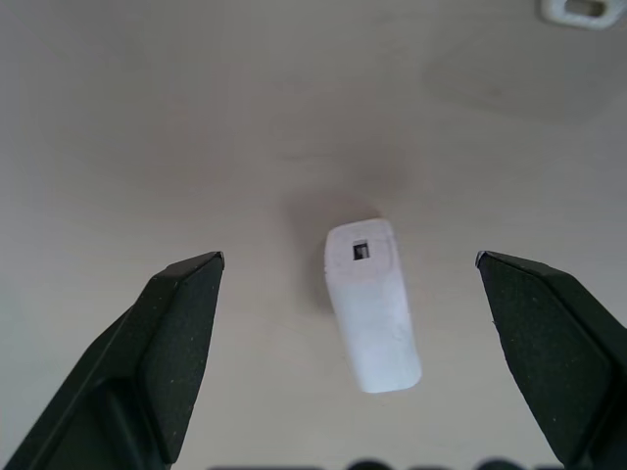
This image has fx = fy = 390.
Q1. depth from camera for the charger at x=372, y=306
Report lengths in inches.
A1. Roughly 4.6 inches.

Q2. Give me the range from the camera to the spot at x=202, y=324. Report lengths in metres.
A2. Roughly 0.085 metres.

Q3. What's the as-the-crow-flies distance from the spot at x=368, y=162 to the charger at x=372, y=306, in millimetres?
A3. Roughly 46 millimetres.

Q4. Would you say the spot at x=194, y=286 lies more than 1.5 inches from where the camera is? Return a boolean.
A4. True

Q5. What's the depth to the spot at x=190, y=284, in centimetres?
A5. Roughly 7.8 centimetres.

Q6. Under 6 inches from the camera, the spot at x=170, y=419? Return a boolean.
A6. True

